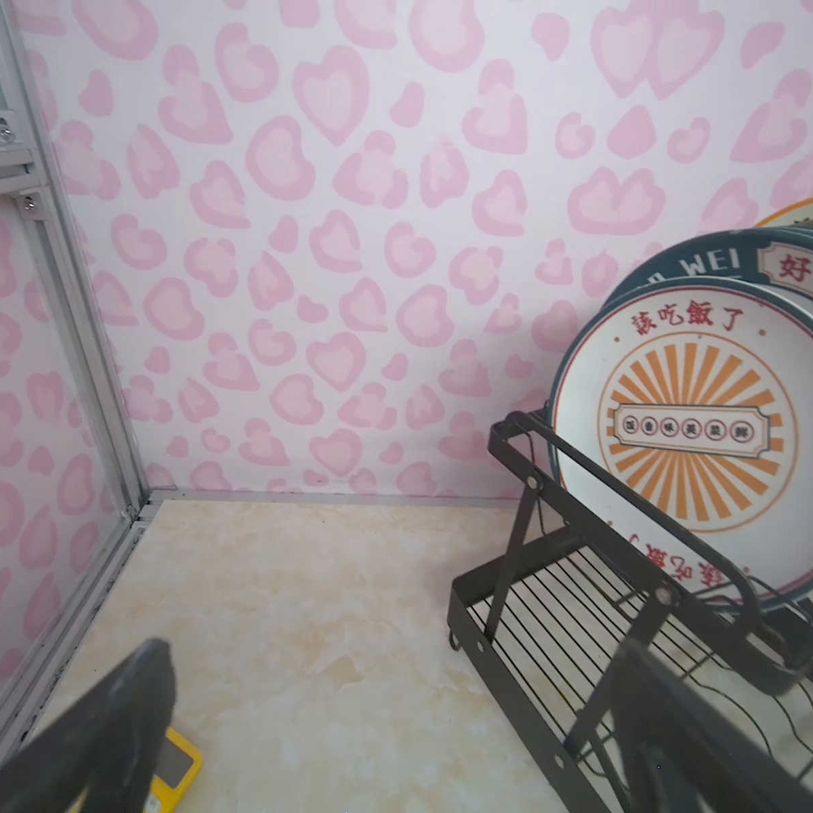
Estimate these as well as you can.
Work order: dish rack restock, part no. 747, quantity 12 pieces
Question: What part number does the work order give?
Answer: Part no. 747

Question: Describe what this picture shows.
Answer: Round plates with Chinese writing stand in a black metal rack on a cream marbled surface, with pink heart-patterned walls behind and a yellow object partly in view at the lower left.

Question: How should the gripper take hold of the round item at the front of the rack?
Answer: Pinch it gently by its rim and lift it straight out of the rack so it doesn't knock against the ones behind it.

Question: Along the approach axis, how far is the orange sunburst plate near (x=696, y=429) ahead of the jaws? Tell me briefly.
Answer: 172 mm.

